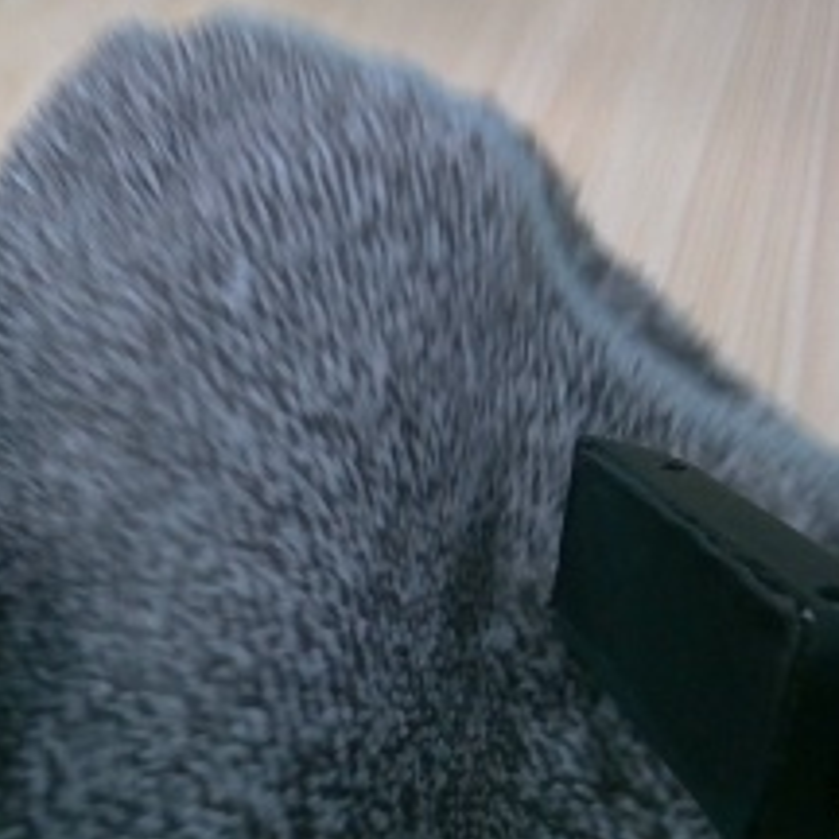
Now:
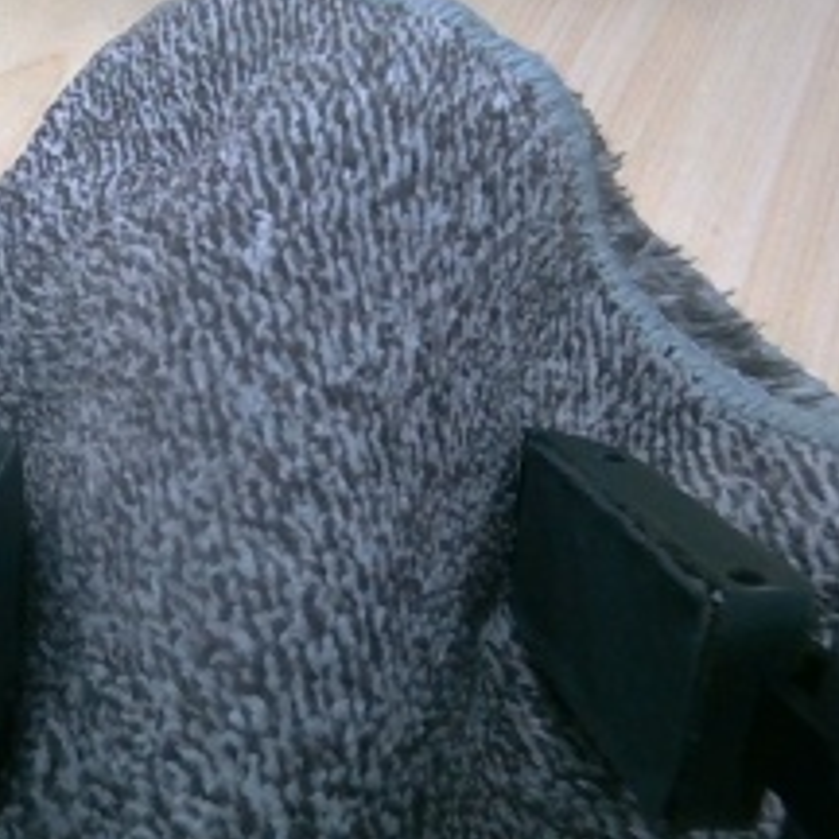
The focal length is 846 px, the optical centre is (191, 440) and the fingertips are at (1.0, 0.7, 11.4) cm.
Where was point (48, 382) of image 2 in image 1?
[17, 410]
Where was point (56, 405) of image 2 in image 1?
[25, 432]
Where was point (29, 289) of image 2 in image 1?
[5, 323]
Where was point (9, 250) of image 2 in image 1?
out of view
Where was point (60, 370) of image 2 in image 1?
[32, 400]
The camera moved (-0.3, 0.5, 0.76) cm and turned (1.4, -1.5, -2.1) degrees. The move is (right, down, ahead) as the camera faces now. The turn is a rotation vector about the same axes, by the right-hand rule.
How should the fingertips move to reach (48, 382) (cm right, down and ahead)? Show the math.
Match in image 1: (17, 410)
Lens distortion: small
With the camera's turn undone = (17, 410) rotated by (-1.4, 1.5, 2.1) degrees = (41, 425)
Disparity in y = 425 - 382 = 43 px
Pixels from centre = 425 - 440 = -15 px
Depth = (focal length · move down - pixels from centre · move ahead) / disparity = (846 · 0.5 - (-15) · 0.76) / 43 = (423 - (-11.4)) / 43 = 434.4 / 43 = 10.1 cm
Right of the camera = (x - centre x) · depth / focal length = (48 - 191) · 10.1 / 846 = -1.7 cm
Down from the camera = (y - centre y) · depth / focal length = (382 - 440) · 10.1 / 846 = -0.7 cm
From the fingertips = (right, down, depth) - fingertips = (-1.7, -0.7, 10.1) - (1.0, 0.7, 11.4) = (-2.7, -1.4, -1.3) cm
Between the fingers? maybe
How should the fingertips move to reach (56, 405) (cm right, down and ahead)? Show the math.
Match in image 1: (25, 432)
Lens distortion: small
With the camera's turn undone = (25, 432) rotated by (-1.4, 1.5, 2.1) degrees = (48, 447)
Disparity in y = 447 - 405 = 42 px
Pixels from centre = 447 - 440 = 7 px
Depth = (focal length · move down - pixels from centre · move ahead) / disparity = (846 · 0.5 - 7 · 0.76) / 42 = (423 - 5.32) / 42 = 417.68 / 42 = 9.9 cm
Right of the camera = (x - centre x) · depth / focal length = (56 - 191) · 9.9 / 846 = -1.6 cm
Down from the camera = (y - centre y) · depth / focal length = (405 - 440) · 9.9 / 846 = -0.4 cm
From the fingertips = (right, down, depth) - fingertips = (-1.6, -0.4, 9.9) - (1.0, 0.7, 11.4) = (-2.6, -1.1, -1.5) cm
Between the fingers? maybe
